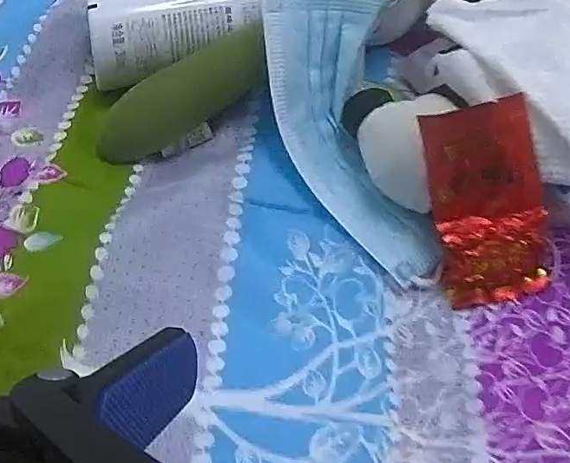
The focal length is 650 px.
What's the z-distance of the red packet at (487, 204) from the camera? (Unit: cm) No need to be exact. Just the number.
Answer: 30
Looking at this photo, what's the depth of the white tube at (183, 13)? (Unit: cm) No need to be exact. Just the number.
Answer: 35
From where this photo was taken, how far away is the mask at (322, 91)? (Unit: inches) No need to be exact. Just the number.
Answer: 14
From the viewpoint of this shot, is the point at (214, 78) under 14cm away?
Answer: no
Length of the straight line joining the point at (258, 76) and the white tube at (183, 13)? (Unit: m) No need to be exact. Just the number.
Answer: 0.06
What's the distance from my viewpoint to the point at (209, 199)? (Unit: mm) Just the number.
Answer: 322
